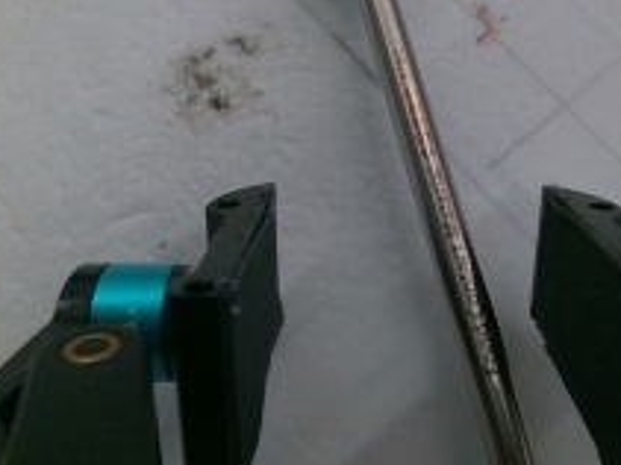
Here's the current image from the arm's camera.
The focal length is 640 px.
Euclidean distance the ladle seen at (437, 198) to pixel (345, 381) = 0.03 m.
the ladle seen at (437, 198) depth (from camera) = 0.11 m.
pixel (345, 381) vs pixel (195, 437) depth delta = 0.04 m.
